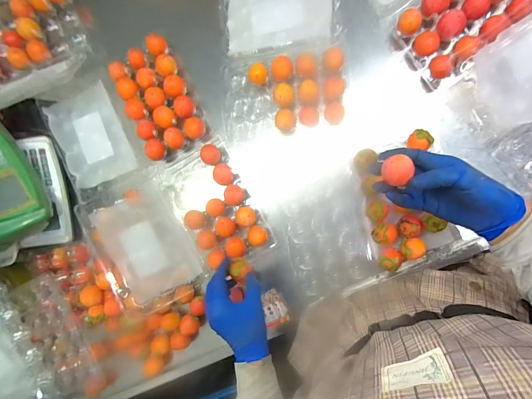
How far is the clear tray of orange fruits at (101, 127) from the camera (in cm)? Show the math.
Endpoints: (59, 150), (191, 89)
Real span ≈ 29.4 cm
Apparent span = sqrt((191 - 59)^2 + (150 - 89)^2) = 145 px
Focal length ≈ 290 px
Distance from the camera = focal length * real span / apparent span = 290 * 29.4 / 145 = 58.8 cm
